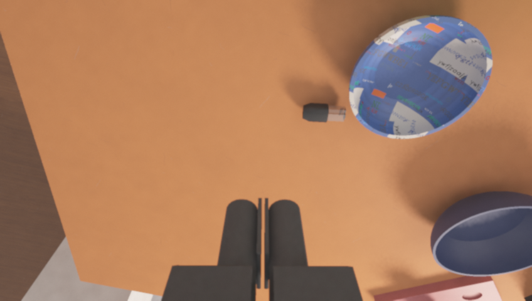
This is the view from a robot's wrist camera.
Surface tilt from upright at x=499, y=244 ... 41°
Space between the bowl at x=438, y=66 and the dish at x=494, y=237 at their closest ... 104mm
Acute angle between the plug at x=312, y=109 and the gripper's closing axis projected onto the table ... 0°
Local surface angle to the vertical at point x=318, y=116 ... 90°
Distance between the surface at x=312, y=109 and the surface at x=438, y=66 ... 103mm
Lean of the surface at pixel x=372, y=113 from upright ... 43°
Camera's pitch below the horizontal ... 51°
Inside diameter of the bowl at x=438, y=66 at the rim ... 91mm
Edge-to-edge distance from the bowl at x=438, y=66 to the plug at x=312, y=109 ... 10mm
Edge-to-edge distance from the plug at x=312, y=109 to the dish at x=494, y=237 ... 155mm
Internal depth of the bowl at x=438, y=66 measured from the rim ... 24mm
